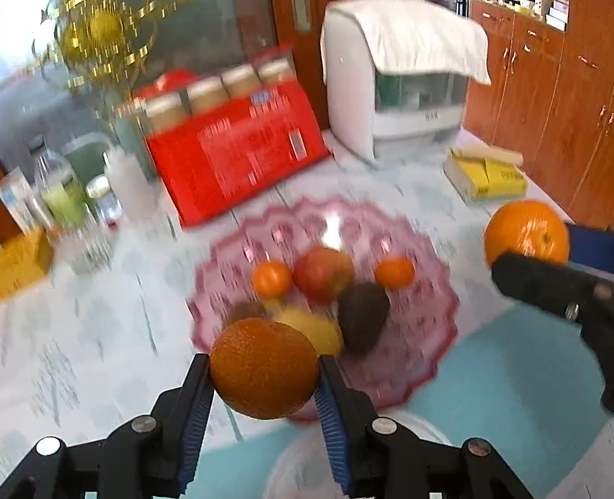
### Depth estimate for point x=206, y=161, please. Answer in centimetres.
43.8 centimetres from the camera.

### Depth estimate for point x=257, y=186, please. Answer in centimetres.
49.8 centimetres from the camera.

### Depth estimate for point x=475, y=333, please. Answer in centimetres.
35.2 centimetres from the camera.

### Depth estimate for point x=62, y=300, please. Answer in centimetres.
39.6 centimetres from the camera.

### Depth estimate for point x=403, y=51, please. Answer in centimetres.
40.2 centimetres from the camera.

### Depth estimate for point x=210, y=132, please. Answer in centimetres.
42.8 centimetres from the camera.

